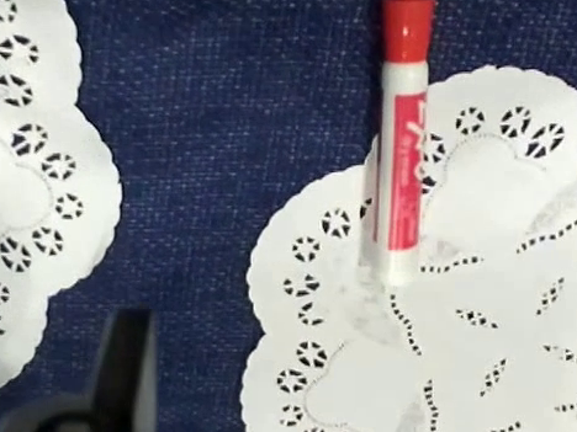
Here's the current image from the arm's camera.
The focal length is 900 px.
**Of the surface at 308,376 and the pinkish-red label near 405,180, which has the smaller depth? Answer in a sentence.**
In this photo, of the surface at 308,376 and the pinkish-red label near 405,180, the one closer to the camera is the pinkish-red label near 405,180.

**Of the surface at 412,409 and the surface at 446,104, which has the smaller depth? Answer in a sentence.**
In this photo, of the surface at 412,409 and the surface at 446,104, the one closer to the camera is the surface at 446,104.

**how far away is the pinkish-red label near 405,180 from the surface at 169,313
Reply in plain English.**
Straight-line distance, the surface at 169,313 to the pinkish-red label near 405,180: 4.3 in.

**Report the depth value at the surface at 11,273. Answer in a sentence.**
The camera sees the surface at 11,273 at a depth of 13.7 in.

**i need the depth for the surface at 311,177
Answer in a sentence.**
The surface at 311,177 appears at a camera distance of 13.7 in.

